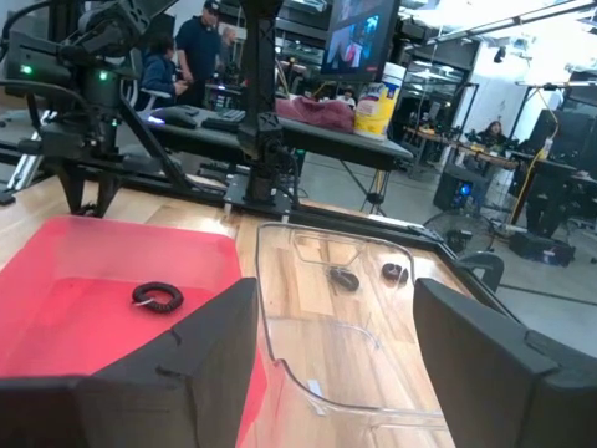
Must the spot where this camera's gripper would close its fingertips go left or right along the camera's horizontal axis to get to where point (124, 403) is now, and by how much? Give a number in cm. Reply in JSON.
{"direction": "left", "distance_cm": 2.9}

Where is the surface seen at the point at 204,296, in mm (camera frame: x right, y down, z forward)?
(-105, 81, 453)

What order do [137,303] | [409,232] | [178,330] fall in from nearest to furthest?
1. [178,330]
2. [137,303]
3. [409,232]

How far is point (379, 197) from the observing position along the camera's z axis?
4.900 feet

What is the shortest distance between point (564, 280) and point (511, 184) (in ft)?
3.919

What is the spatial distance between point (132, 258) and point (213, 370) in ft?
1.337

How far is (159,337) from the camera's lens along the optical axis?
0.231ft

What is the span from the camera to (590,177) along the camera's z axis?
13.783 feet

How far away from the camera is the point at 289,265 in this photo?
0.592 m

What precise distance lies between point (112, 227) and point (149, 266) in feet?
0.192

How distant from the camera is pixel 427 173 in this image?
5017 mm

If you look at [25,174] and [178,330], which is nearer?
[178,330]

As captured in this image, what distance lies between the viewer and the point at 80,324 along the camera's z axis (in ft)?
1.204

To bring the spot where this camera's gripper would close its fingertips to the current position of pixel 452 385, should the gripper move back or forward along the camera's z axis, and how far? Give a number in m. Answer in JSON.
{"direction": "back", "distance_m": 0.024}

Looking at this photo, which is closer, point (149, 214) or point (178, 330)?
point (178, 330)

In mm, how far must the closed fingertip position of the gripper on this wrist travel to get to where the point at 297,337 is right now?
338

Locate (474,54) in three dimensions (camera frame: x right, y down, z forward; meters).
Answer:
(2.182, -2.106, 4.956)

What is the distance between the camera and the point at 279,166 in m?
0.740

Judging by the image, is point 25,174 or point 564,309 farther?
point 564,309

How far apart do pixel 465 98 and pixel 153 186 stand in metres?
5.091

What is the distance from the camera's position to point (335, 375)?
386 millimetres

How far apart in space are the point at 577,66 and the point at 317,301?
18.199 feet

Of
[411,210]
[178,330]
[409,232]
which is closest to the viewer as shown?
[178,330]

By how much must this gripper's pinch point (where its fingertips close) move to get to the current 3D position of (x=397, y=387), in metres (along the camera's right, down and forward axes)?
(0.084, 0.140, 0.280)

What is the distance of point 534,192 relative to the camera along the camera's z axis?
4239mm

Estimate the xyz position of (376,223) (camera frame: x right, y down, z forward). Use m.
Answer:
(0.164, -0.001, 0.851)

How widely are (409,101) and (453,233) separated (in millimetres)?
2489
